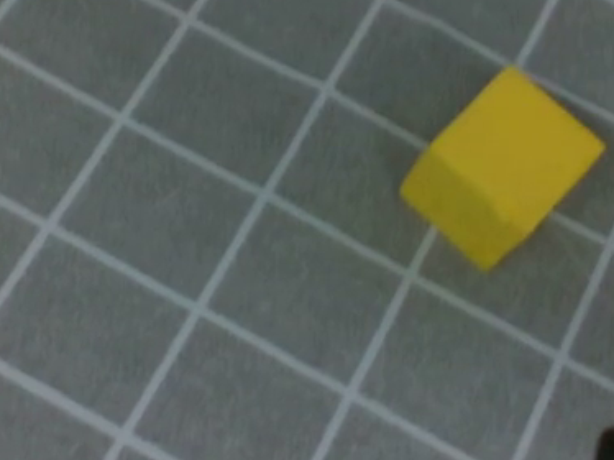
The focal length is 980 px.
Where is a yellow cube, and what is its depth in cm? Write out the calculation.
Position in the image: (503, 166)
Edge pixels: (440, 232), (558, 104)
Size in pixels = √((558 - 440)² + (232 - 104)²) = 174 px
Real size ≈ 4.9 cm
Distance = focal length × real size / size in pixels = 980 × 4.9 / 174 = 27.6 cm
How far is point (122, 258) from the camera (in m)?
0.278
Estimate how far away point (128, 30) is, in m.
0.302
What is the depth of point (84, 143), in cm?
28.8
